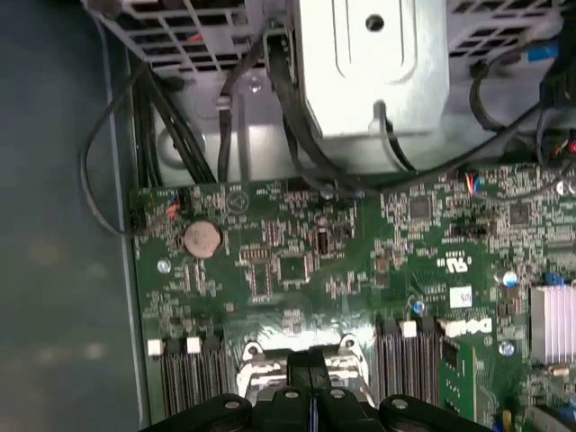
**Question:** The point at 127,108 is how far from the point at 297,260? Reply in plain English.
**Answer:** Around 5.2 inches, point to point.

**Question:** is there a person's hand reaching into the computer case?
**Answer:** no, there's no hand anywhere in view.

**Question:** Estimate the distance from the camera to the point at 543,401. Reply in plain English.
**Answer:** It's about 8.3 inches away.

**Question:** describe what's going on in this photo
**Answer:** it's a view into an open computer or server case with a green circuit board covered in chips and slots. black cables run across the top near a silver metal box and a vented panel, and a plain grey surface is on the left. the black gripper is at the bottom edge, close to a shiny metal part in the middle of the board.

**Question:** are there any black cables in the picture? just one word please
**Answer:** yes

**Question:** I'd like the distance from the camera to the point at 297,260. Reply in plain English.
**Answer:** Its depth is about 8.0 inches.

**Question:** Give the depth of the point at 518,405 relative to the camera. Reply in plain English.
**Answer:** Roughly 8.3 inches.

